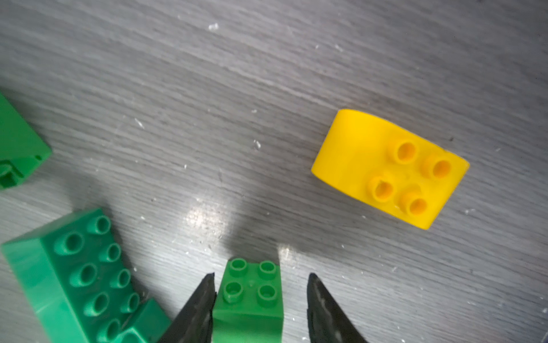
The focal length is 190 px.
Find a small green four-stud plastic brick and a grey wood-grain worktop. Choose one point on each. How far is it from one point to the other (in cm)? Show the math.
Small green four-stud plastic brick: at (250, 296), depth ~ 8.7 cm
Grey wood-grain worktop: at (267, 74), depth ~ 9.0 cm
Offset across the image ~ 9.6 cm
Depth offset = 9.0 - 8.7 = 0.3 cm
Total distance = sqrt(offset across the image**2 + depth offset**2) = sqrt(9.6**2 + 0.3**2) = 9.6 cm
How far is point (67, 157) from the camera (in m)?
0.103
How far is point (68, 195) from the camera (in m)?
0.108
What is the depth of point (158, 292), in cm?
11.9
